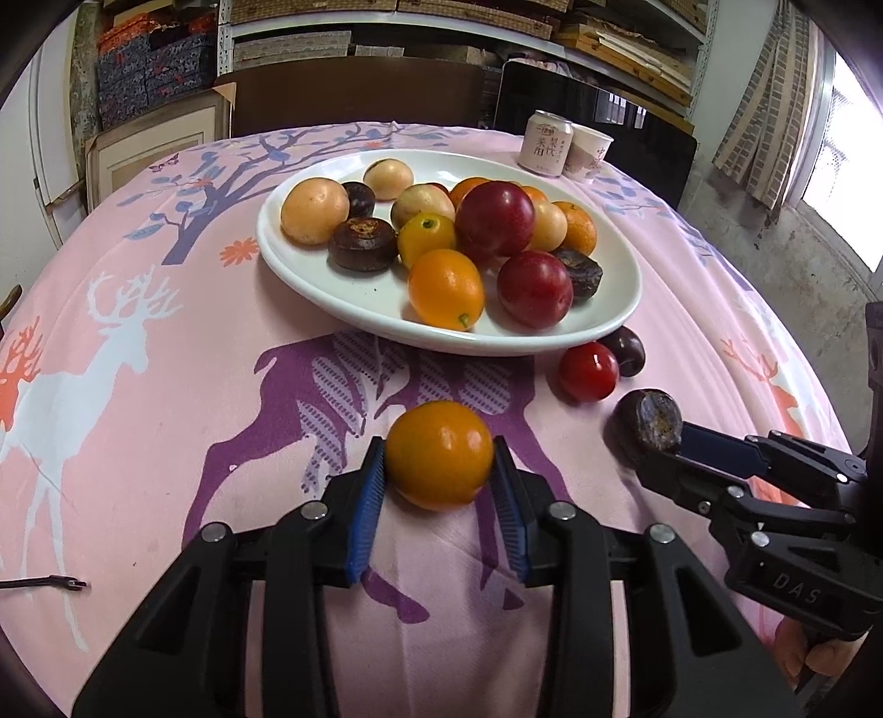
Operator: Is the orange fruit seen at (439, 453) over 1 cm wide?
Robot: yes
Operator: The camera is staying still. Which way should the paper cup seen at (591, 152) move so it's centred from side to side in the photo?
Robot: left
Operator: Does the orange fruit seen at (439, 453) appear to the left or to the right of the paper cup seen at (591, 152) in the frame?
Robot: left
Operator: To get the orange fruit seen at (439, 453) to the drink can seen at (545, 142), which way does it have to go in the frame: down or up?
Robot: up
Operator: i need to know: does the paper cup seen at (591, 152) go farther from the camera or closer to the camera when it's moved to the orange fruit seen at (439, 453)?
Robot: closer
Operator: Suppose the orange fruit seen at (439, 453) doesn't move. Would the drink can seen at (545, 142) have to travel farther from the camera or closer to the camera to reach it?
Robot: closer
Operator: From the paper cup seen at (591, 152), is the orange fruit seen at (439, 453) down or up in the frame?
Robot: down
